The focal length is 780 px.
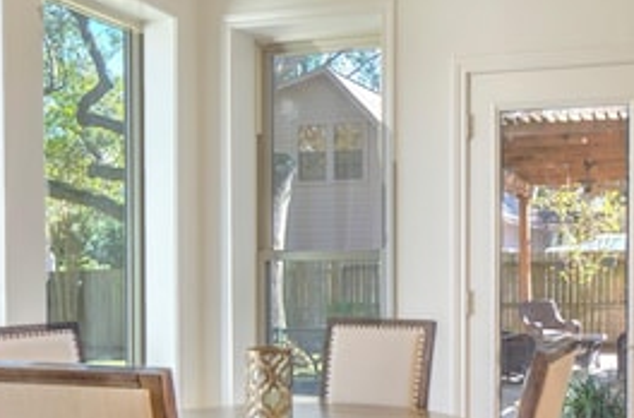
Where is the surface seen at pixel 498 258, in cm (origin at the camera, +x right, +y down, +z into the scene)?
(74, 20, 312)

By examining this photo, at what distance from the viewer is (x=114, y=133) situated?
361 cm

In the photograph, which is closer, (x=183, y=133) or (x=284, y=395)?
(x=284, y=395)

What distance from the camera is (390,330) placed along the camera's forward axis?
2655 mm

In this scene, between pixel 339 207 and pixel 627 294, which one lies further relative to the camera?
pixel 339 207

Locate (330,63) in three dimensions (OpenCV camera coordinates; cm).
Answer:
(8, -67, 378)

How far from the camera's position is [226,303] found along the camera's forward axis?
3.67 meters

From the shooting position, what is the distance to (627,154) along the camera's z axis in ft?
9.49

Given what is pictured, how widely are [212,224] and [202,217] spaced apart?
0.18 ft

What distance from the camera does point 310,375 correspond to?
369 centimetres

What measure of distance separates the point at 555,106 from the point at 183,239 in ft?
5.65

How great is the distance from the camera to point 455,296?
3.16m

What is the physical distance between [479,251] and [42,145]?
165cm

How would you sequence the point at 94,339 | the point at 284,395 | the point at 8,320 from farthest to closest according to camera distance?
the point at 94,339, the point at 8,320, the point at 284,395

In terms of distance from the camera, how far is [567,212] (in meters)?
3.01

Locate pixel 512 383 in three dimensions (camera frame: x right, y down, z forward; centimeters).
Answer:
(80, 72, 308)

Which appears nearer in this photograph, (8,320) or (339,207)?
(8,320)

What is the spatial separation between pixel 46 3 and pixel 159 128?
2.09 feet

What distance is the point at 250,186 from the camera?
379 cm

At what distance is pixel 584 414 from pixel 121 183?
2.21 m

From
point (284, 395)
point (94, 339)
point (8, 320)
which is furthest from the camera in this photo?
point (94, 339)

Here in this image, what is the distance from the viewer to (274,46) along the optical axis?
3.91 metres

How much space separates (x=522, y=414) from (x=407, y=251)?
5.80 feet
